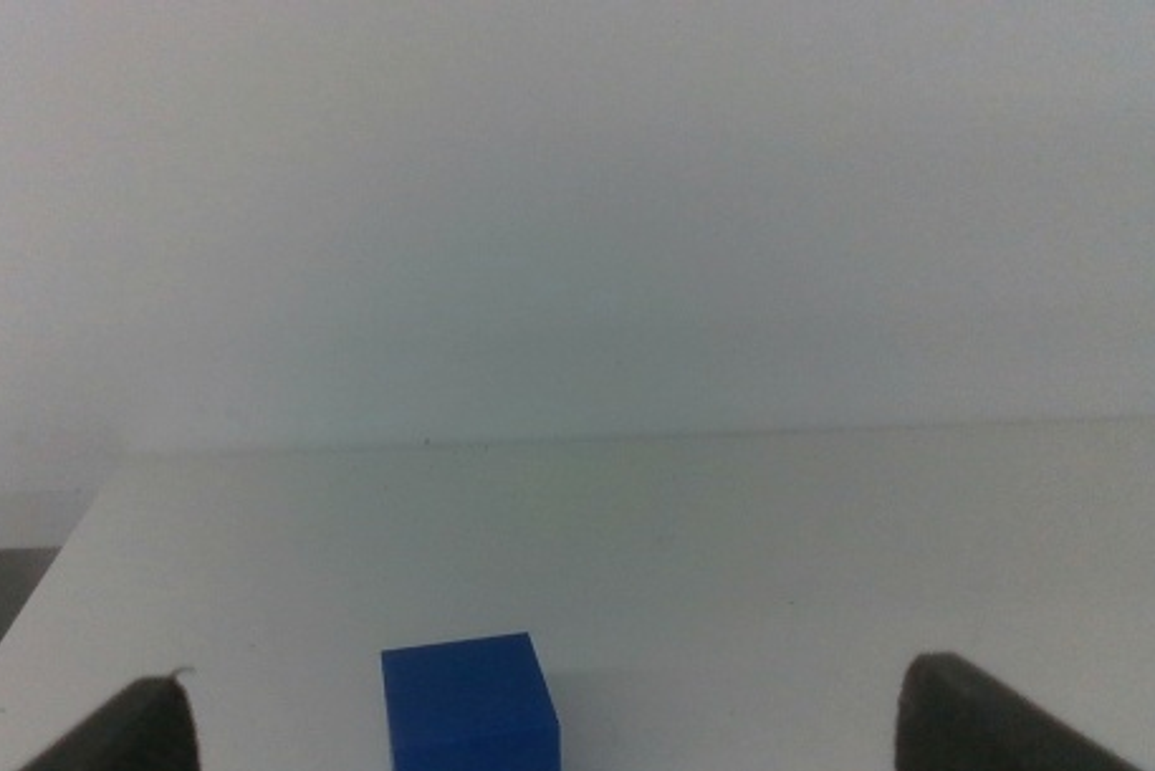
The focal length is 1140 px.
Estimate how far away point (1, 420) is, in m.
0.623
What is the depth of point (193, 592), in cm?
50.5
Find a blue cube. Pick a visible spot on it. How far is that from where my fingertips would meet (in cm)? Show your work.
Where the fingertips would meet: at (547, 754), depth ≈ 11.9 cm
Blue cube: at (473, 731), depth ≈ 32.9 cm
Ahead = object depth - fingertip depth = 32.9 - 11.9 = 21.0 cm
Right of the fingertips ≈ -1.4 cm
Down from the fingertips ≈ 4.8 cm
Straight-line distance = sqrt(ahead^2 + right^2 + down^2) = sqrt(21.0^2 + (-1.4)^2 + 4.8^2) = 21.6 cm
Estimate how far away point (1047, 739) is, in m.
0.096
